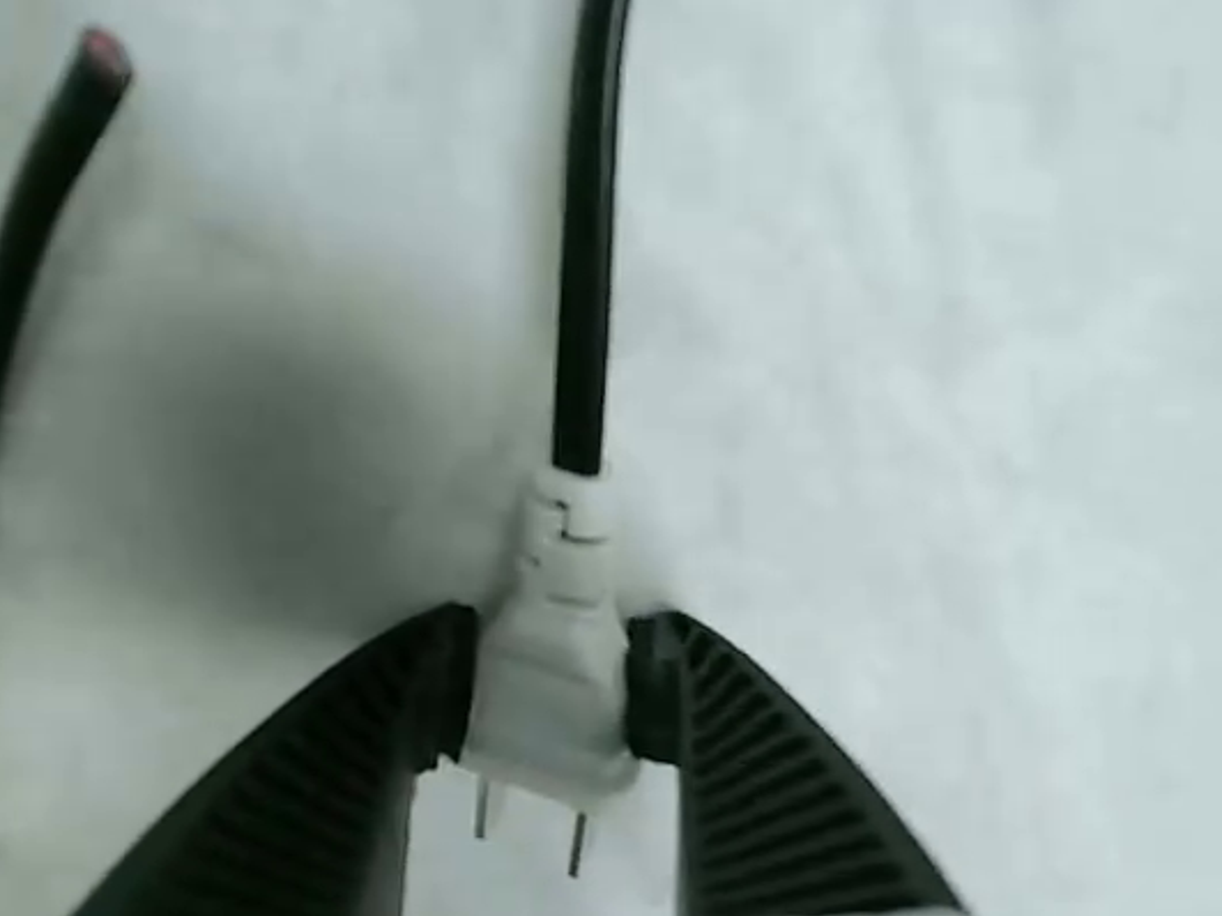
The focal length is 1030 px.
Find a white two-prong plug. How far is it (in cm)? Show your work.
Location: (560, 560)
Endpoints: (480, 656), (623, 680)
Size in pixels = sqrt((623 - 480)**2 + (680 - 656)**2) = 145 px
Real size ~ 1.6 cm
Distance = focal length * real size / size in pixels = 1030 * 1.6 / 145 = 11.4 cm
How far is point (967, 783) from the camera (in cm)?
13.1
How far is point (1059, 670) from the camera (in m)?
0.12
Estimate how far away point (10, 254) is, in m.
0.09
